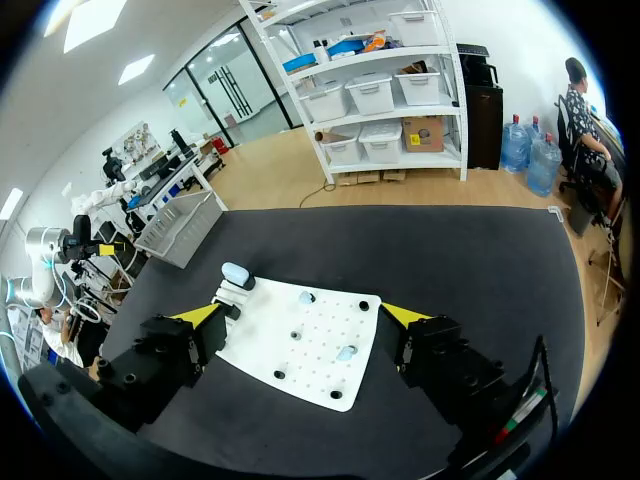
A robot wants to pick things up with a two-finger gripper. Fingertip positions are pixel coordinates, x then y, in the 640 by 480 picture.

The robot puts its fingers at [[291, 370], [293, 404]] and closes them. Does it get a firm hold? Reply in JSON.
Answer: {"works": false, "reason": "misses"}

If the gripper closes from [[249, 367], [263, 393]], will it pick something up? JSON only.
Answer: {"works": false, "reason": "misses"}

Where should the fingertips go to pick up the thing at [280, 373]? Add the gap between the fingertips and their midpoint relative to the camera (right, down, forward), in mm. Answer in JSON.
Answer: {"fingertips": [[278, 386], [283, 364]], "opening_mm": 33, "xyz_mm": [-35, 185, 230]}

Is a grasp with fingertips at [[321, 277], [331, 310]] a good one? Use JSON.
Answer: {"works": false, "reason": "misses"}

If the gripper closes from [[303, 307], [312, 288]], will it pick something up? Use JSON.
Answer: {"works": true}

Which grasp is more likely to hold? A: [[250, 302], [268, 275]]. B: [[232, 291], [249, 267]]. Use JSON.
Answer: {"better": "B", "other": "misses"}

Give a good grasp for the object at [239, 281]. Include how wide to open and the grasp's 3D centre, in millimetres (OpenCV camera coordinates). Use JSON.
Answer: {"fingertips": [[234, 291], [248, 268]], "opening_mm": 47, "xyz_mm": [-113, 79, 345]}

